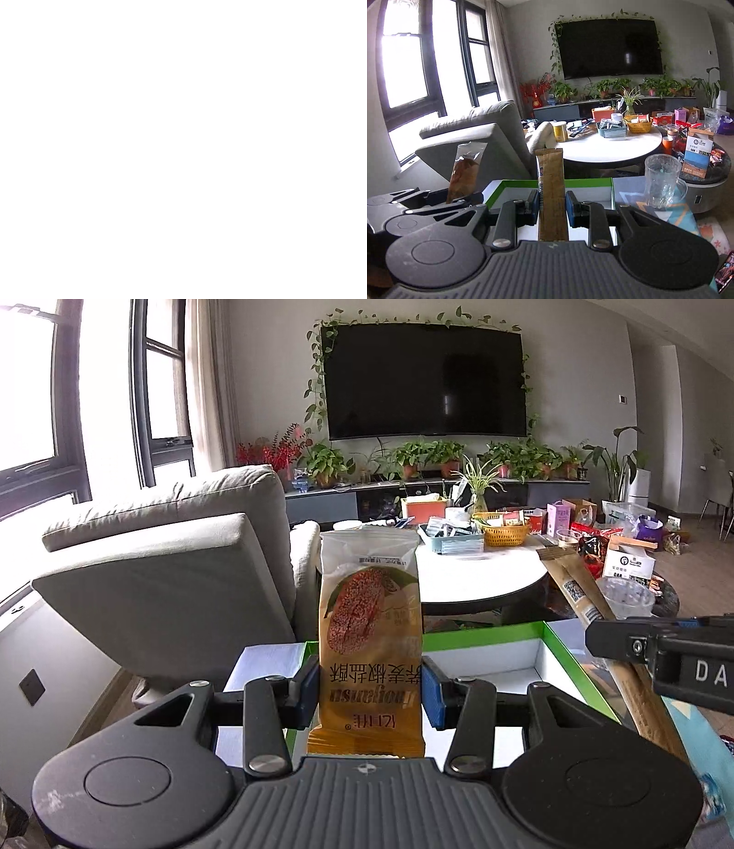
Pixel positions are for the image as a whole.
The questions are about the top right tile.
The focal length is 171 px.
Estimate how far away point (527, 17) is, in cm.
205.6
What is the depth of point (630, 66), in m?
2.136
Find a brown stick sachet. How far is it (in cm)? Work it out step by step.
Pixel: (552, 184)
Opposite edges: (540, 195), (565, 194)
Size in the image = sqrt((565 - 540)^2 + (195 - 194)^2) = 25 px
Actual size: about 1.9 cm
Distance = focal length * actual size / size in the image = 171 * 1.9 / 25 = 13.0 cm
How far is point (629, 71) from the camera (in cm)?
217.5
